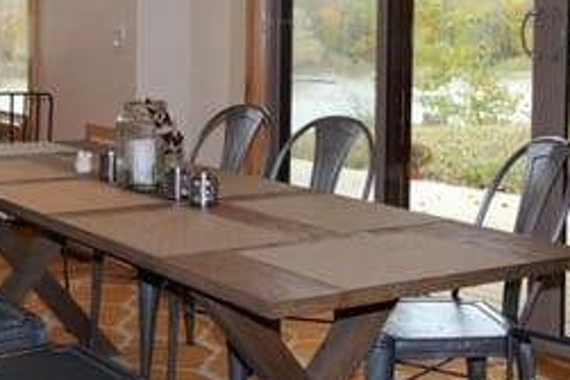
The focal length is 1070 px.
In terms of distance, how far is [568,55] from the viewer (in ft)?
12.5

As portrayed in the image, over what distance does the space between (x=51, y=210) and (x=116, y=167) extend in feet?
1.62

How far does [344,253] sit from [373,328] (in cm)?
16

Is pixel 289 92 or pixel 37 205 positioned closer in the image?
pixel 37 205

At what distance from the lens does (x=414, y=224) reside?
98.1 inches

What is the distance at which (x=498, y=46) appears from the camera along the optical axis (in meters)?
4.08

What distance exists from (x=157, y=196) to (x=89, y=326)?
69 centimetres

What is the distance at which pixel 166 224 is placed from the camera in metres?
2.43

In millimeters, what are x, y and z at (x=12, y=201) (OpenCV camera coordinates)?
(-675, 28, 2643)

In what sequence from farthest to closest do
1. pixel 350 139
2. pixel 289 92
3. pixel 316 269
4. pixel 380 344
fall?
1. pixel 289 92
2. pixel 350 139
3. pixel 380 344
4. pixel 316 269

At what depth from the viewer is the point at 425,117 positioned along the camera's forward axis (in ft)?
14.6

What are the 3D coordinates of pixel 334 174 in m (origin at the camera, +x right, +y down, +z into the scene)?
(0.16, -0.05, 3.40)

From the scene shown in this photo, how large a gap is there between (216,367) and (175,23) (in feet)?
7.67

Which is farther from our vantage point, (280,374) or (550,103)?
(550,103)

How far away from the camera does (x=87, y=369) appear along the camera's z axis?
2268mm

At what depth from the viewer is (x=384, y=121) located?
4.61 metres

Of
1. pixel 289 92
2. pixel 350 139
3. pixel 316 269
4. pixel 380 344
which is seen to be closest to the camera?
pixel 316 269

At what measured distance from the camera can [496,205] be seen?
14.0ft

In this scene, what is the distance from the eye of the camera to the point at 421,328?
263cm

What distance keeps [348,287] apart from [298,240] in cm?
43

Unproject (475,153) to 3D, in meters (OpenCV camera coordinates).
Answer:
(0.75, -0.15, 4.27)

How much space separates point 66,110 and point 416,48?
2504 mm

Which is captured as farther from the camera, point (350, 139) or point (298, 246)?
point (350, 139)
